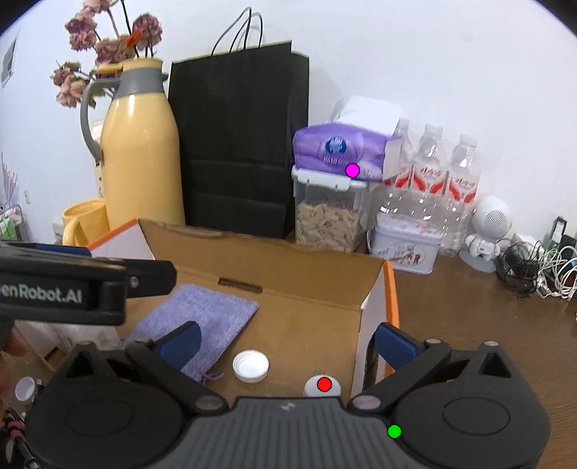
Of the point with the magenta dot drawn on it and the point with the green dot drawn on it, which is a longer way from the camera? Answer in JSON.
{"result": "point with the magenta dot drawn on it"}
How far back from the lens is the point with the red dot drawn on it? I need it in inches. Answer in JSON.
{"result_in": 7.8}
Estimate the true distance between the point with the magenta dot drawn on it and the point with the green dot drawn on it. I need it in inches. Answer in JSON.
{"result_in": 13.2}
